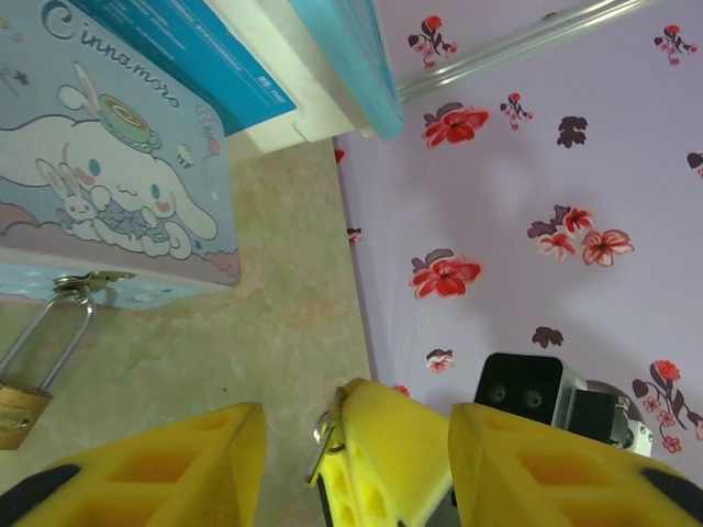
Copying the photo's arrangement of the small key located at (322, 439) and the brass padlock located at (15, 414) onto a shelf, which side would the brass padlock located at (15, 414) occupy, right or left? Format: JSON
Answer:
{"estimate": "left"}
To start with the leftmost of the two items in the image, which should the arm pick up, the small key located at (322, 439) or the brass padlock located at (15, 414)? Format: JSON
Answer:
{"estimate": "the brass padlock"}
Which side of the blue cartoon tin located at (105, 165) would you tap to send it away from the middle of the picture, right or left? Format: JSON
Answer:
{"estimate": "right"}
